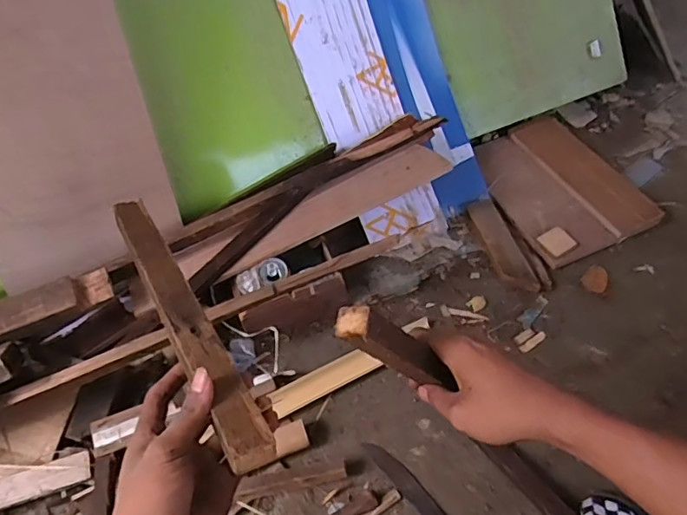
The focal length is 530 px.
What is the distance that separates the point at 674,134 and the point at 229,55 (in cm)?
100.4

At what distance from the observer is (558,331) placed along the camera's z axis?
3.192ft

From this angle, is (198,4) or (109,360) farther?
(198,4)

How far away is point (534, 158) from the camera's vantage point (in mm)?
1198

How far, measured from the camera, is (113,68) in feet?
2.923

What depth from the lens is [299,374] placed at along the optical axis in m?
0.977

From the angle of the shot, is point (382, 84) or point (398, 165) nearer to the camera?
point (398, 165)

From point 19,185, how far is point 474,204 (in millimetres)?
862

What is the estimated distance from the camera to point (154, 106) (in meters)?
1.006

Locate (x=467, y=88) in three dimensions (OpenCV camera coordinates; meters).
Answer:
(0.283, -0.387, 1.213)

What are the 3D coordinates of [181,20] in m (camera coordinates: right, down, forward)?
(-0.303, -0.444, 0.991)

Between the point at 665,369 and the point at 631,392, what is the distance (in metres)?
0.071

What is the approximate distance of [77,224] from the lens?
3.057ft

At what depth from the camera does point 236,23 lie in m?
1.027

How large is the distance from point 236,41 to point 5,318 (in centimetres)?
64.7

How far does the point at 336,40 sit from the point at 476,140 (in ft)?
1.364

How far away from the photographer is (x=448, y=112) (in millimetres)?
1124

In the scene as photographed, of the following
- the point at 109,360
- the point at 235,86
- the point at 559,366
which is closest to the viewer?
the point at 109,360

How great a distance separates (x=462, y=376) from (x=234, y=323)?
0.647m

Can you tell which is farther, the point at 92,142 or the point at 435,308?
the point at 435,308

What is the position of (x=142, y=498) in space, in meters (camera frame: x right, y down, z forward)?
(-0.125, 0.149, 0.328)

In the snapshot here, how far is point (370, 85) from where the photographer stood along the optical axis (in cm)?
109.5

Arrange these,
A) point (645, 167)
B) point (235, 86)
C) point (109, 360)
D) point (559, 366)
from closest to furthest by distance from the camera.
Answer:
point (109, 360) → point (559, 366) → point (235, 86) → point (645, 167)
